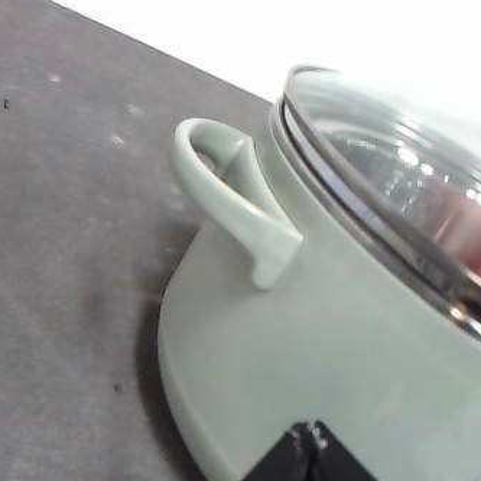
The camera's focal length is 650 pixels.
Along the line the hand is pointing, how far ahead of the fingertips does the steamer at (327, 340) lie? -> Around 8.0cm.
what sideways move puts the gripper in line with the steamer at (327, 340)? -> Right: 0.6cm.
